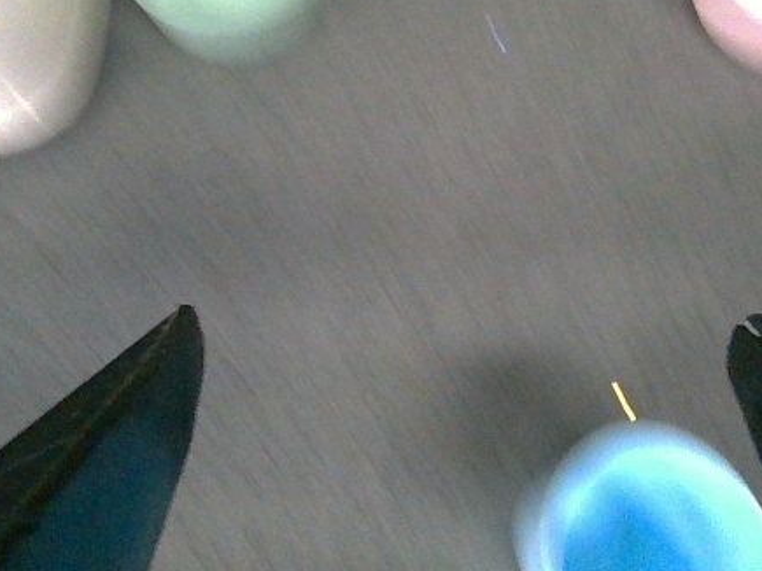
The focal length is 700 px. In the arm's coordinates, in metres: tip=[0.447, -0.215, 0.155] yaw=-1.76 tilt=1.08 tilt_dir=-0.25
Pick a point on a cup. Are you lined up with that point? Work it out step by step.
Cup: pixel (642, 515)
Where the gripper would land if it went straight down: (339, 518)
Error right in the image ≈ 0.119 m
Error up in the image ≈ 0.000 m
Image right, in the arm's axes = (cos(yaw), sin(yaw)) = (cos(-1.76), sin(-1.76)) = (-0.188, -0.982)
Image up, in the arm's axes = (-sin(yaw), cos(yaw)) = (0.982, -0.188)
Move = error right * image right + error up * image up = 0.119 * (-0.188, -0.982) + 0.000 * (0.982, -0.188) = (-0.022, -0.117) m
Goal = tip + move = (0.447, -0.215) + (-0.022, -0.117) = (0.425, -0.332) m
Length of the move = sqrt((-0.022)^2 + (-0.117)^2) = 0.119 m
Lined up (within 0.02 m)? 0.119 >= 0.02, so no
